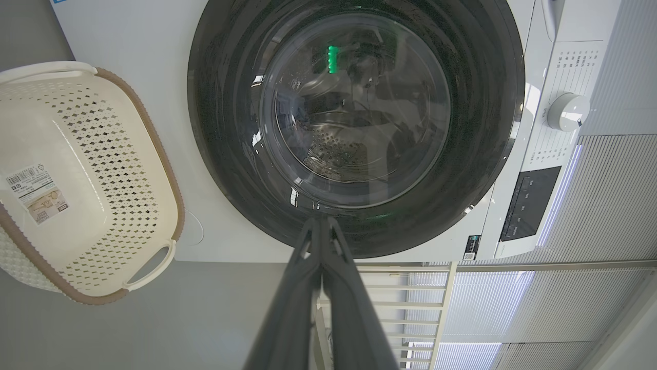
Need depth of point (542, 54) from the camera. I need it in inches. 11.9 inches
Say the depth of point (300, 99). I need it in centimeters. 40.4 centimeters
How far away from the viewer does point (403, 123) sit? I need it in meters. 0.394 meters
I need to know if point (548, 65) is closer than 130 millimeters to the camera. No
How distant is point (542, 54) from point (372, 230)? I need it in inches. 13.2 inches
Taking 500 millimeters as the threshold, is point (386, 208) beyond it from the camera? No
